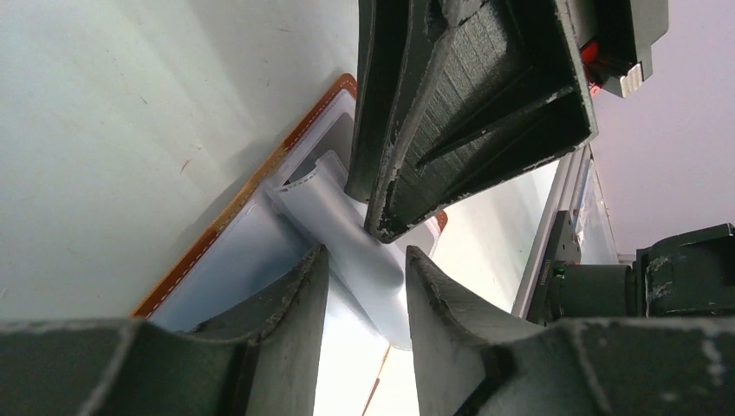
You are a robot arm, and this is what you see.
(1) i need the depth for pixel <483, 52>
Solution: About 10.1 centimeters
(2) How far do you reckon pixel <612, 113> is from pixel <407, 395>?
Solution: About 52.1 centimeters
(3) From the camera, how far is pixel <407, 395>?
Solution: About 19.2 centimeters
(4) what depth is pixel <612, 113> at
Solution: About 52.5 centimeters
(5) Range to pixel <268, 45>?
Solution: About 14.8 centimeters
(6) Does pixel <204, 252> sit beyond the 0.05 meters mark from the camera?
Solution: Yes
